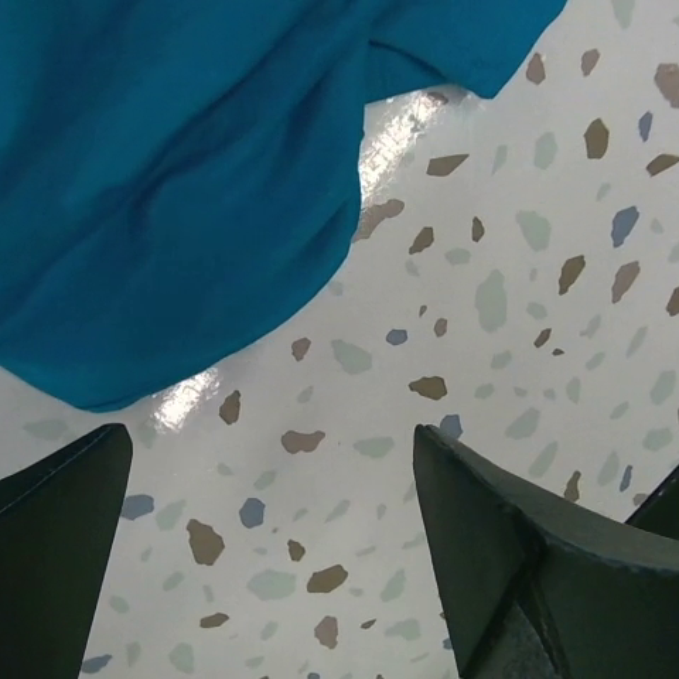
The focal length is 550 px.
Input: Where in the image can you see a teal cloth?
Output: column 123, row 170
